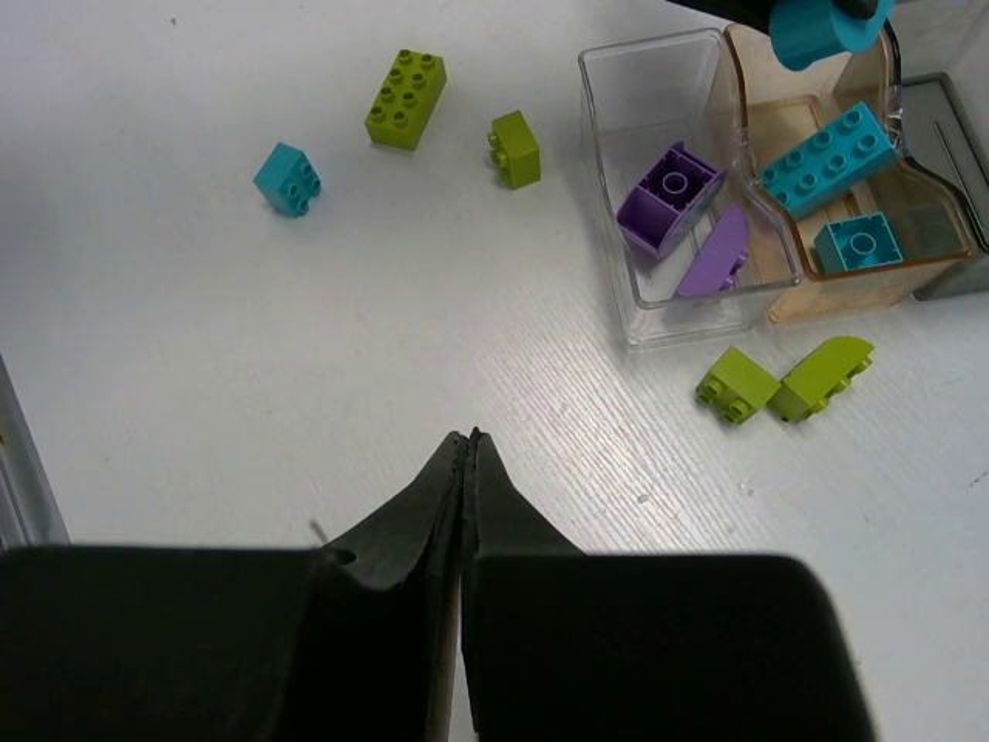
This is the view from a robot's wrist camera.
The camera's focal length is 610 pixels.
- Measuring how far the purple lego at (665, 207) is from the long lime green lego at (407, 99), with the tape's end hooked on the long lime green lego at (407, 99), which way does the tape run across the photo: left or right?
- Right.
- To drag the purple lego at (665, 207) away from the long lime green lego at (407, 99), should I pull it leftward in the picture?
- No.
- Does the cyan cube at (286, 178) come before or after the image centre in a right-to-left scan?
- After.
